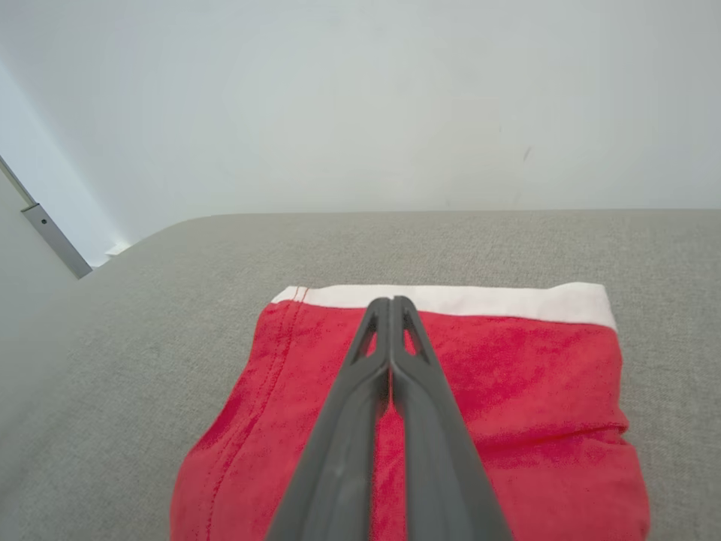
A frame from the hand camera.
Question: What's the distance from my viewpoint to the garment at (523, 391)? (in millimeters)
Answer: Its depth is about 144 mm.

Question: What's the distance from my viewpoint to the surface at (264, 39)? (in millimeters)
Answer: Its depth is about 583 mm.

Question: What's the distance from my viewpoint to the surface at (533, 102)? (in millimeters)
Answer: Its depth is about 445 mm.

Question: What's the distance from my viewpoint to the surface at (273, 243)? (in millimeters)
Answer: Its depth is about 427 mm.

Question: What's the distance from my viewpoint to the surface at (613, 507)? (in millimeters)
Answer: Its depth is about 104 mm.

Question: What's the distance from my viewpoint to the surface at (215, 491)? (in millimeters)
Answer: Its depth is about 138 mm.

